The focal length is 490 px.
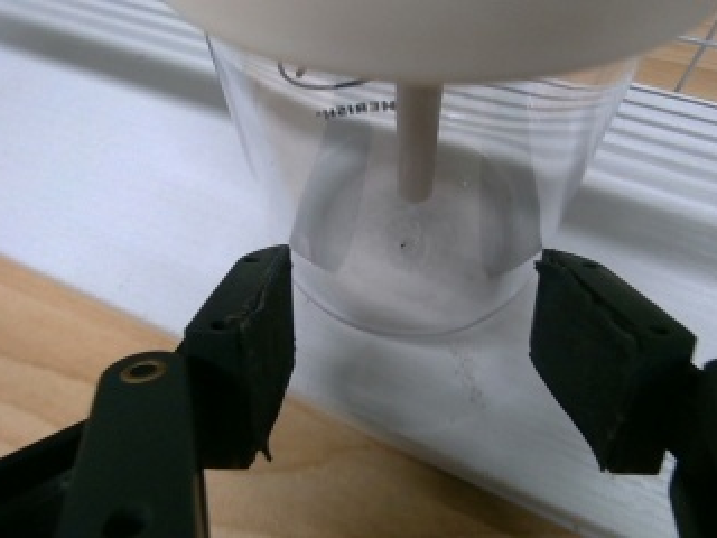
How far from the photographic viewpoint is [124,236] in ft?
0.497

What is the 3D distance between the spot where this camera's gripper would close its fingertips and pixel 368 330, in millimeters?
15

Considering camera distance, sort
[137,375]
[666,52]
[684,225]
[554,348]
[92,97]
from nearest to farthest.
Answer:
[137,375], [554,348], [684,225], [92,97], [666,52]

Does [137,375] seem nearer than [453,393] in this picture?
Yes

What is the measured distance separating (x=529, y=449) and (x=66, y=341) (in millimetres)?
137

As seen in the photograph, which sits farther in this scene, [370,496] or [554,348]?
[370,496]

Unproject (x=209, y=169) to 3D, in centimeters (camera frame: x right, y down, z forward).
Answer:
(-5.0, -3.3, 16.4)

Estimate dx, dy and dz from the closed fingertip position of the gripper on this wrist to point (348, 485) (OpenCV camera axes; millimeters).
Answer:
(-15, 49, 12)

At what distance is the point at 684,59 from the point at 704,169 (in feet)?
0.284

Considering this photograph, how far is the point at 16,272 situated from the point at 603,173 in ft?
0.646

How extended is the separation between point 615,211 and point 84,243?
16.2 centimetres

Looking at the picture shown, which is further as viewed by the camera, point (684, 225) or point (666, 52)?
point (666, 52)

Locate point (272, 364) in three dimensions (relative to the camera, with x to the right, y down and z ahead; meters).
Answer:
(-0.015, 0.016, 0.084)

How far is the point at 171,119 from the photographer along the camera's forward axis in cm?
17.9

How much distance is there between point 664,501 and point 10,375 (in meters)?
0.175

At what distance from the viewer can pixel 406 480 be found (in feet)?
0.407

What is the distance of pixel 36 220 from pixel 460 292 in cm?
13.5

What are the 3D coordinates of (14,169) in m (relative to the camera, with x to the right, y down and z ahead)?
(-0.119, -0.034, 0.171)

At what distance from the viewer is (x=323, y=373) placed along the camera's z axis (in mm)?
124

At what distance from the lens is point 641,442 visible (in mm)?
73

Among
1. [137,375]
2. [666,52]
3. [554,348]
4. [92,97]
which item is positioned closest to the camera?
[137,375]

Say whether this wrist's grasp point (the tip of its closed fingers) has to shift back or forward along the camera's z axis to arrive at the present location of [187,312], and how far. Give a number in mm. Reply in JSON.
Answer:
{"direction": "forward", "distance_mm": 23}

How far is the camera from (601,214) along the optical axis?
145mm

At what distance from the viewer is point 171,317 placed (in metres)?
0.135

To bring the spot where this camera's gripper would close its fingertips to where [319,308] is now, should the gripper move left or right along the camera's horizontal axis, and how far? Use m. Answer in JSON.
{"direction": "left", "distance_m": 0.022}

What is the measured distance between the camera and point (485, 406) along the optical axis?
0.383 ft

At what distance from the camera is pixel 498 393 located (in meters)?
0.118
